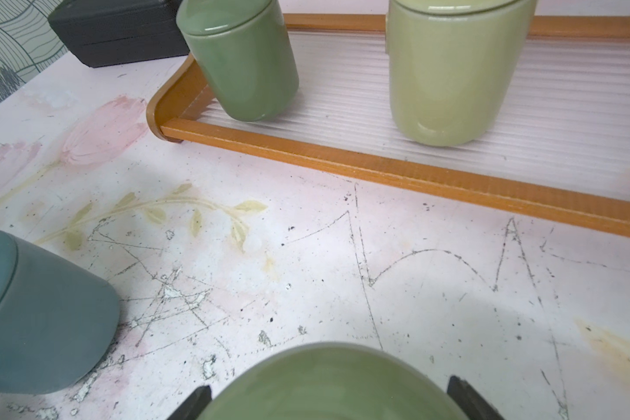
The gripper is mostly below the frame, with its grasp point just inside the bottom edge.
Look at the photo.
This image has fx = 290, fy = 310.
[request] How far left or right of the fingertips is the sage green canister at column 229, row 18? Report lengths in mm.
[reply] 67 mm left
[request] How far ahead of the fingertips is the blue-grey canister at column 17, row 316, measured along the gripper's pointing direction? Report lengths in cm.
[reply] about 5.1 cm
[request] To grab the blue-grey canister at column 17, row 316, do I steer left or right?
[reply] left
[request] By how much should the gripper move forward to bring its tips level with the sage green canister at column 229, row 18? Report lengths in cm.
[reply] about 17.0 cm
